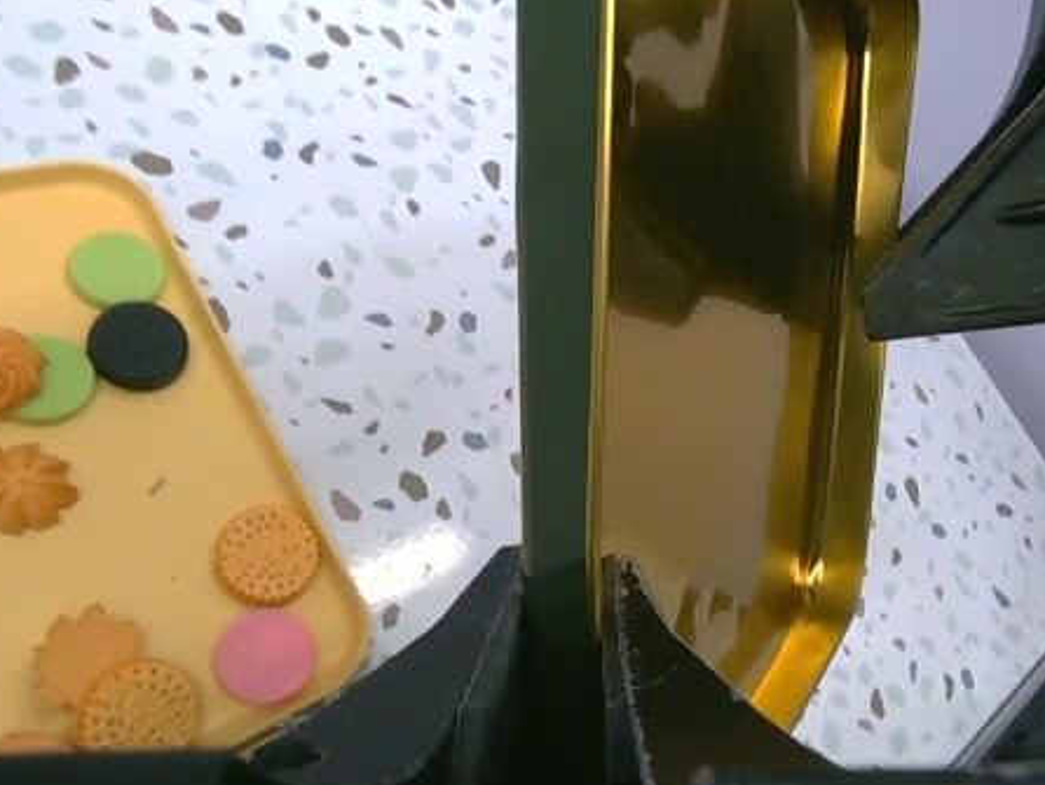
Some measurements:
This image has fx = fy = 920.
How wide must the gripper open to fit around the pink cookie near (265,647) (cm)? 4.4
what depth is the pink cookie near (265,647) at
Give it in cm. 42.0
Depth reading at the black cookie near (137,343) (cm)? 44.5
